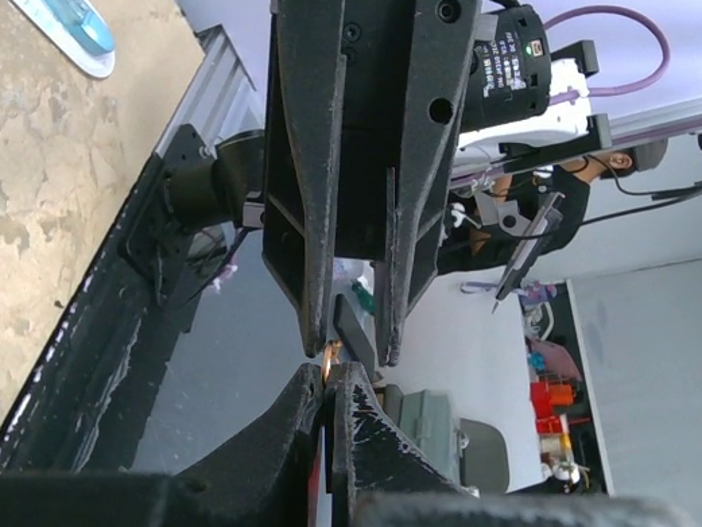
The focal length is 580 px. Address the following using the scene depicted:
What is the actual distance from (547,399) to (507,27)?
109.55 inches

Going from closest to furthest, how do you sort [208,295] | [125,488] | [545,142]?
[125,488]
[545,142]
[208,295]

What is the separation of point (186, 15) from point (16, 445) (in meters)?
0.58

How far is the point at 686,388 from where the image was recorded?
2.73 metres

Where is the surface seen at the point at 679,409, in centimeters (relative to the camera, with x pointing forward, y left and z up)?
(268.5, -156.7, -69.3)

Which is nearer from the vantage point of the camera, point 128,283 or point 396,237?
point 396,237

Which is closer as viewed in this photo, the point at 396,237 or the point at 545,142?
the point at 396,237

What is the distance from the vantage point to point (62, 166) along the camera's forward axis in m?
0.47

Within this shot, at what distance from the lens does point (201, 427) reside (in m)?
0.56

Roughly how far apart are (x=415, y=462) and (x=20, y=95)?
47.7 cm

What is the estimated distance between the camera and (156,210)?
22.06 inches

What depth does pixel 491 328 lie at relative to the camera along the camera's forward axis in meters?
2.94

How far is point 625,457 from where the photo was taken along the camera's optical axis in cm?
263.0

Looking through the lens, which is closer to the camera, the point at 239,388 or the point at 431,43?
the point at 431,43

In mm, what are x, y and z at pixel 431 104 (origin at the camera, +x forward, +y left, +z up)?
(183, -26, 50)

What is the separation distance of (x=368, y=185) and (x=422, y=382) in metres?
2.62

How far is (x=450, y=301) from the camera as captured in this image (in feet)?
10.05

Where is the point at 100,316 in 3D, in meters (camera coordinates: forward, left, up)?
(0.475, 0.204, -0.043)

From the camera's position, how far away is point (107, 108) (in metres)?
0.54

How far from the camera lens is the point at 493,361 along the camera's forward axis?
2.79 meters

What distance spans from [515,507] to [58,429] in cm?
45.3

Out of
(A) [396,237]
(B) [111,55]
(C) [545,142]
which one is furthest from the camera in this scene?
(B) [111,55]

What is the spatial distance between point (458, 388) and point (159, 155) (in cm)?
232.7
